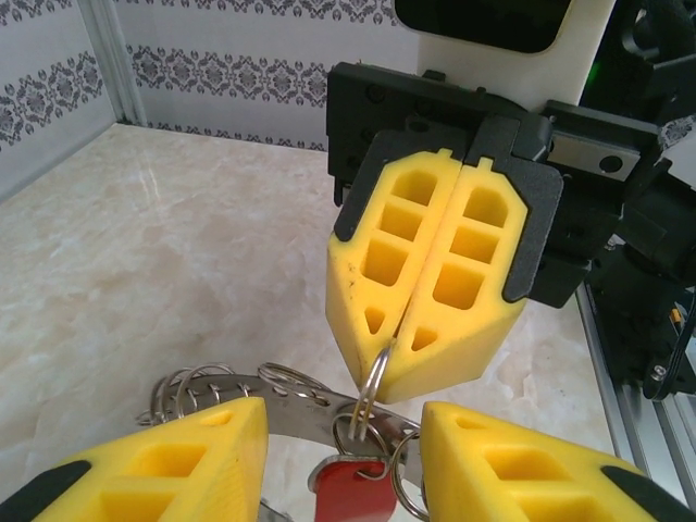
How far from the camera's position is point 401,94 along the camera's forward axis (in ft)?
0.43

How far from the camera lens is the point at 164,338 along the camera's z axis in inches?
15.59

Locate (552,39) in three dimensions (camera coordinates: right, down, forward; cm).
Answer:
(5.6, -5.9, 11.1)

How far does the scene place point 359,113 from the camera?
0.14 metres

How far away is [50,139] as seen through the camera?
0.65 meters

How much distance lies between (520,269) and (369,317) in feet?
0.12

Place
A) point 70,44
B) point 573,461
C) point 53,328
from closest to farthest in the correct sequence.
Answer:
point 573,461 < point 53,328 < point 70,44

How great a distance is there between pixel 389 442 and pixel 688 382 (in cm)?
38.3

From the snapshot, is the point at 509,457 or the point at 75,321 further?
the point at 75,321

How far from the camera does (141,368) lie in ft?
1.22

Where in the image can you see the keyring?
(288, 373)

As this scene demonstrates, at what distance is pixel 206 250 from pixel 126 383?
6.93 inches

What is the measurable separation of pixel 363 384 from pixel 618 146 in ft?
0.34

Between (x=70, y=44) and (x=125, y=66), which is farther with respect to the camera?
(x=125, y=66)

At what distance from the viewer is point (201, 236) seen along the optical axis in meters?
0.51

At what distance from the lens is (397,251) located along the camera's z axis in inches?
4.26

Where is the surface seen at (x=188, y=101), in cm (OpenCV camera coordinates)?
(-27.1, -29.0, 75.7)

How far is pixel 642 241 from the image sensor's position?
36.4 cm

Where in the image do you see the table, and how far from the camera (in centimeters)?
(163,250), 48.7 centimeters
